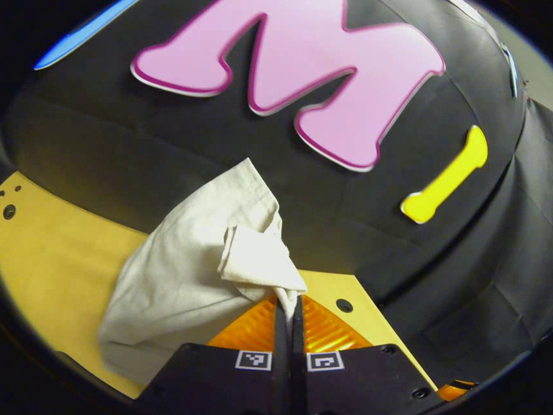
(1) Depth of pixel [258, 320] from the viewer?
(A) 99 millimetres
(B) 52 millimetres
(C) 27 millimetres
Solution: A
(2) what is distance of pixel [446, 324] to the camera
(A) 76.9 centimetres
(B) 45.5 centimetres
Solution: B
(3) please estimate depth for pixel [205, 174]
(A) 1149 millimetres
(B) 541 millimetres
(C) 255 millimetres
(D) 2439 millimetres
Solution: C
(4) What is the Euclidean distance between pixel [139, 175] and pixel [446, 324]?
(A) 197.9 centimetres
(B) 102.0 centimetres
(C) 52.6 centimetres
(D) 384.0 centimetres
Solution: B
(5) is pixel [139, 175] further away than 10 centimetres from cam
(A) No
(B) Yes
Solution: B
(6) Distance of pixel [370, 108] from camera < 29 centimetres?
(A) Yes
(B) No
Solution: A
